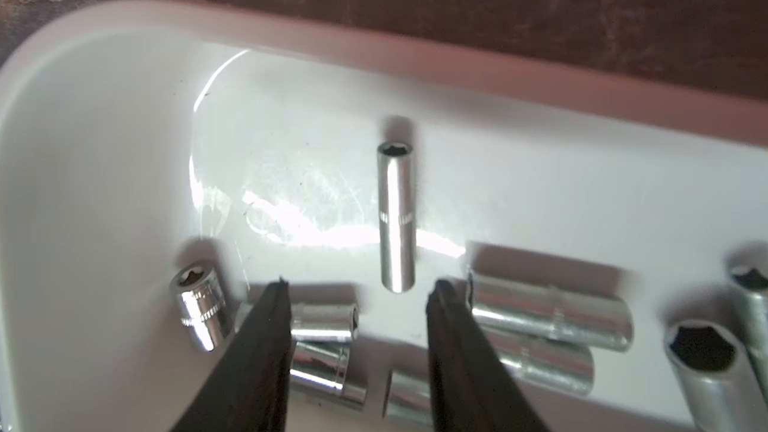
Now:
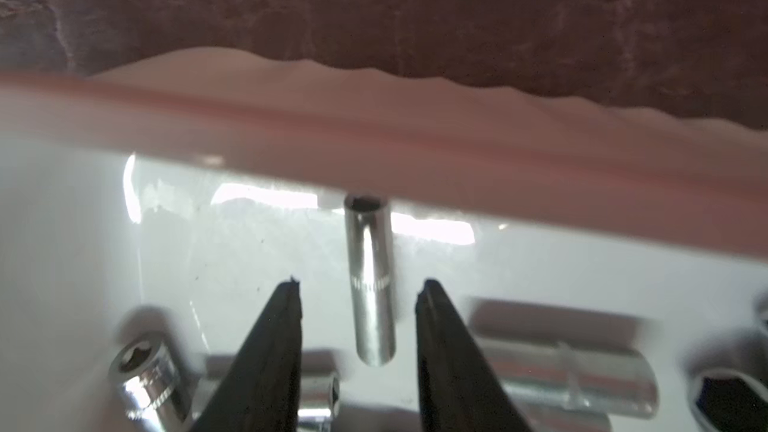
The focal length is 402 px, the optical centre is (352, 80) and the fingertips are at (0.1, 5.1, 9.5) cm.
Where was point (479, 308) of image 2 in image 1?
[482, 252]
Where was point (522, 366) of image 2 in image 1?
[515, 299]
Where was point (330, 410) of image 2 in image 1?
[350, 334]
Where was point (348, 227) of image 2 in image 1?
[379, 169]
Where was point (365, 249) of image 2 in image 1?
[388, 189]
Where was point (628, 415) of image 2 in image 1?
[606, 347]
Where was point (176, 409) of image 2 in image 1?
[221, 325]
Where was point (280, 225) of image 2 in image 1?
[317, 170]
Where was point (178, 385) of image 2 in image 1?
[223, 307]
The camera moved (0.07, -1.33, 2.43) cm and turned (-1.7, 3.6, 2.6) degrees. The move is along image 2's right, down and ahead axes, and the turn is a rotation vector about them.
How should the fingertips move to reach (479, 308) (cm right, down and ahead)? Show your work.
Match in image 1: (482, 252)
Lens distortion: small
With the camera's turn undone = (482, 252) rotated by (1.7, -3.6, -2.6) degrees = (460, 230)
Disparity in y = 230 - 308 = -78 px
Pixels from centre = 230 - 80 = 150 px
Depth = (focal length × move down - pixels from centre × move ahead) / disparity = (402 × (-1.33) - 150 × 2.43) / (-78) = (-534.66 - 364.5) / (-78) = -899.16 / (-78) = 11.5 cm
Right of the camera ≈ 3.6 cm
Down from the camera ≈ 6.1 cm
Offset = (right, down, depth) - fingertips = (3.6, 6.1, 11.5) - (0.1, 5.1, 9.5) = (3.5, 1.0, 2.0) cm
Is that point where the fingertips would close? maybe
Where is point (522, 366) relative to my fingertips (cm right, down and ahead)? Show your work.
Match in image 1: (515, 299)
Lens distortion: small
With the camera's turn undone = (515, 299) rotated by (1.7, -3.6, -2.6) degrees = (493, 272)
Disparity in y = 272 - 366 = -94 px
Pixels from centre = 272 - 80 = 192 px
Depth = (focal length × move down - pixels from centre × move ahead) / disparity = (402 × (-1.33) - 192 × 2.43) / (-94) = (-534.66 - 466.56) / (-94) = -1001.22 / (-94) = 10.7 cm
Right of the camera ≈ 4.5 cm
Down from the camera ≈ 7.1 cm
Offset = (right, down, depth) - fingertips = (4.5, 7.1, 10.7) - (0.1, 5.1, 9.5) = (4.4, 2.0, 1.2) cm
Is that point where the fingertips would close? no
